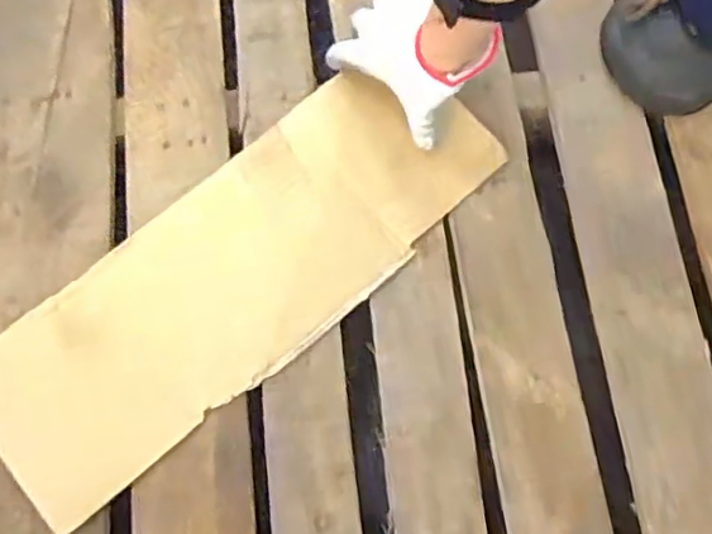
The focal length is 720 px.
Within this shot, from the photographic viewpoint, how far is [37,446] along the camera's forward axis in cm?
52.2

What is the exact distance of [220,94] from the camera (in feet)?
2.03

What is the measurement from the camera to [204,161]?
1.979ft

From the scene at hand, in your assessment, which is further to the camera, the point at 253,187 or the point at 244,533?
the point at 253,187

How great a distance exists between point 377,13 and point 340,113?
0.280 feet

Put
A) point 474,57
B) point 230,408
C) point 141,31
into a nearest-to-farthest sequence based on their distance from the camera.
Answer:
point 474,57, point 230,408, point 141,31

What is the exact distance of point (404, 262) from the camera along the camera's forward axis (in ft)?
1.90

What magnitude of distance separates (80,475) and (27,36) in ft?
1.27

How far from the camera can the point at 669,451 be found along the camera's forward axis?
570 millimetres

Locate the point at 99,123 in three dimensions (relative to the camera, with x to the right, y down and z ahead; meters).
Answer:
(-0.217, -0.121, 0.607)

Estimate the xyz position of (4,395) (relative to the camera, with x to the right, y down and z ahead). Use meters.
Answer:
(-0.256, 0.093, 0.527)

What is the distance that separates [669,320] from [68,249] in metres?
0.49

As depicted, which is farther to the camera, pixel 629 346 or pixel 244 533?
pixel 629 346

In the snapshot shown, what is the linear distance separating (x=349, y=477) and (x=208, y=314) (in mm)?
164

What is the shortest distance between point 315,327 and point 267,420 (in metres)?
0.08

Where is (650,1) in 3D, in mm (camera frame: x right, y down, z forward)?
(237, -213, 581)

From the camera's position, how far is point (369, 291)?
1.886 feet

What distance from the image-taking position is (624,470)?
22.27 inches

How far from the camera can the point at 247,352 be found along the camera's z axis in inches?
21.94

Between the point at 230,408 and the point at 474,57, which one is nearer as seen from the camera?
the point at 474,57

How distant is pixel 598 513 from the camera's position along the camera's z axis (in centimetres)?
54.7

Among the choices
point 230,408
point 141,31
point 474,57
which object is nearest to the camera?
point 474,57

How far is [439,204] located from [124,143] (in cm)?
26.9
